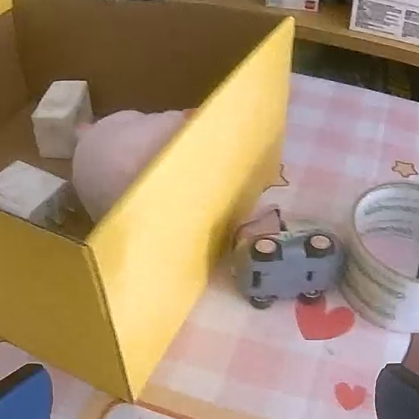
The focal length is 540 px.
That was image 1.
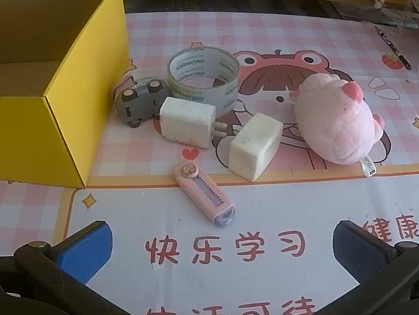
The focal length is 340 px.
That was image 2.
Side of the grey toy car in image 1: right.
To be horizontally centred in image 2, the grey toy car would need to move right.
